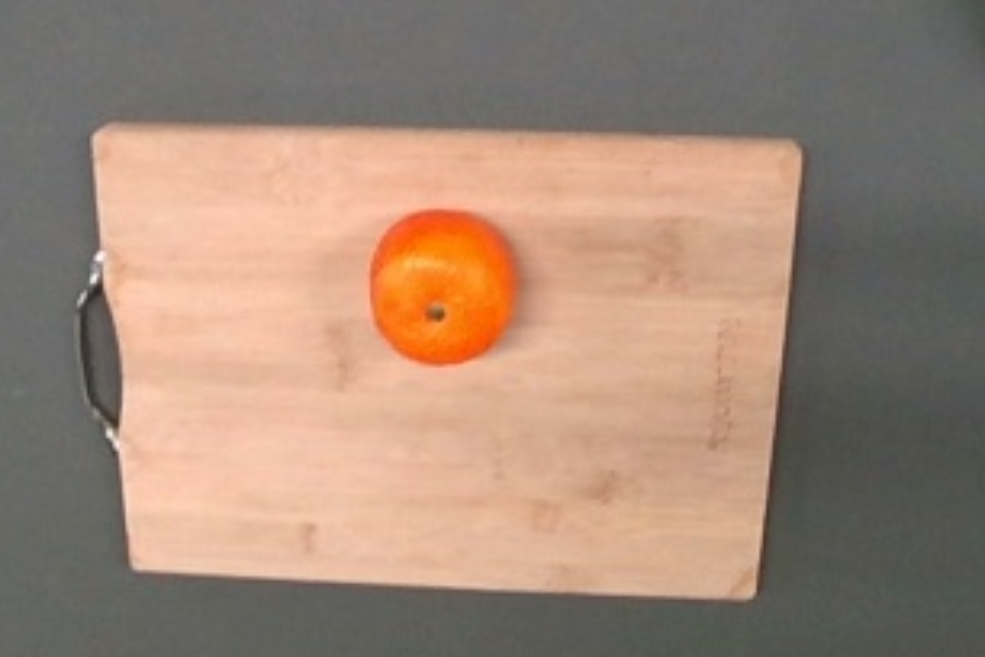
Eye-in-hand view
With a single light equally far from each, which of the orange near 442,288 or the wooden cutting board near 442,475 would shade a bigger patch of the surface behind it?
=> The wooden cutting board
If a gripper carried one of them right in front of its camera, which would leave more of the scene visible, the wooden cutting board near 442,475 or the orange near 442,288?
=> The orange
